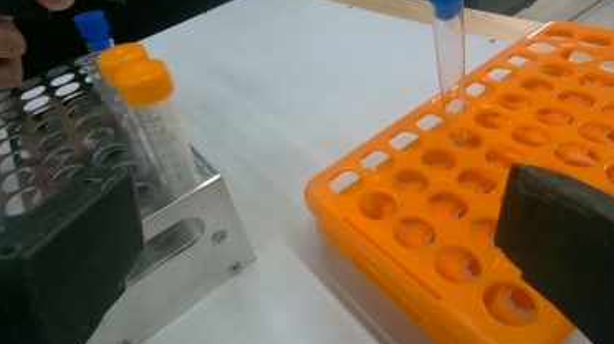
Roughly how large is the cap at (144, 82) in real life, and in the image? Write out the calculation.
Actual size ≈ 2.0 cm
Edge pixels: (119, 92), (167, 74)
Apparent size = √((167 - 119)² + (92 - 74)²) = 51 px
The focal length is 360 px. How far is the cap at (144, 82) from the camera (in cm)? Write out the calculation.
Depth = focal length × actual size / apparent size = 360 × 2.0 / 51 = 14.1 cm
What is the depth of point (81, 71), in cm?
29.3
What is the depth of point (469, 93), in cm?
24.4
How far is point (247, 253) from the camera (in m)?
0.215
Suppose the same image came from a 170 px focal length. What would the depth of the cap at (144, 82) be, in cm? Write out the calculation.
Depth = focal length × actual size / apparent size = 170 × 2.0 / 51 = 6.7 cm
